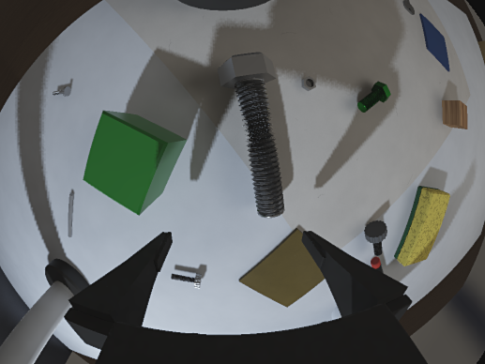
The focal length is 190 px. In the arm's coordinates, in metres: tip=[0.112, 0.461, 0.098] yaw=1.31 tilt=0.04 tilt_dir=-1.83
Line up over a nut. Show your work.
Nut: at (310, 80)
Where the gripper would land: (237, 217)
Error right in the picture ≈ 0.052 m
Error up in the picture ≈ 0.107 m
Picture right, in the arm's axes = (cos(yaw), sin(yaw)) = (cos(1.31), sin(1.31)) = (0.258, 0.966)
Picture up, in the arm's axes = (-sin(yaw), cos(yaw)) = (-0.966, 0.258)
Move = error right * picture right + error up * picture up = 0.052 * (0.258, 0.966) + 0.107 * (-0.966, 0.258) = (-0.090, 0.078) m
Target = tip + move = (0.112, 0.461) + (-0.090, 0.078) = (0.022, 0.539) m
Distance to move = sqrt((-0.090)^2 + 0.078^2) = 0.119 m
Lined up before the move (within 0.02 m)? 0.119 >= 0.02, so no
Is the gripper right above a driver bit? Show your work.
Driver bit: at (70, 215)
Where the gripper would land: (237, 217)
Error right in the picture ≈ -0.172 m
Error up in the picture ≈ -0.007 m
Picture right, in the arm's axes = (cos(yaw), sin(yaw)) = (cos(1.31), sin(1.31)) = (0.258, 0.966)
Picture up, in the arm's axes = (-sin(yaw), cos(yaw)) = (-0.966, 0.258)
Move = error right * picture right + error up * picture up = -0.172 * (0.258, 0.966) + (-0.007) * (-0.966, 0.258) = (-0.038, -0.168) m
Target = tip + move = (0.112, 0.461) + (-0.038, -0.168) = (0.074, 0.293) m
Distance to move = sqrt((-0.038)^2 + (-0.168)^2) = 0.172 m
Lined up (within 0.02 m)? 0.172 >= 0.02, so no
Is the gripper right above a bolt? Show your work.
Bolt: at (189, 278)
Where the gripper would land: (237, 217)
Error right in the picture ≈ -0.043 m
Error up in the picture ≈ -0.061 m
Picture right, in the arm's axes = (cos(yaw), sin(yaw)) = (cos(1.31), sin(1.31)) = (0.258, 0.966)
Picture up, in the arm's axes = (-sin(yaw), cos(yaw)) = (-0.966, 0.258)
Move = error right * picture right + error up * picture up = -0.043 * (0.258, 0.966) + (-0.061) * (-0.966, 0.258) = (0.048, -0.057) m
Target = tip + move = (0.112, 0.461) + (0.048, -0.057) = (0.160, 0.404) m
Distance to move = sqrt(0.048^2 + (-0.057)^2) = 0.075 m
Lined up (within 0.02 m)? 0.075 >= 0.02, so no
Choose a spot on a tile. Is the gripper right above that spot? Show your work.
Tile: at (284, 272)
Where the gripper would land: (237, 217)
Error right in the picture ≈ 0.046 m
Error up in the picture ≈ -0.057 m
Picture right, in the arm's axes = (cos(yaw), sin(yaw)) = (cos(1.31), sin(1.31)) = (0.258, 0.966)
Picture up, in the arm's axes = (-sin(yaw), cos(yaw)) = (-0.966, 0.258)
Move = error right * picture right + error up * picture up = 0.046 * (0.258, 0.966) + (-0.057) * (-0.966, 0.258) = (0.067, 0.030) m
Target = tip + move = (0.112, 0.461) + (0.067, 0.030) = (0.179, 0.491) m
Distance to move = sqrt(0.067^2 + 0.030^2) = 0.073 m
Lined up (within 0.02 m)? 0.073 >= 0.02, so no
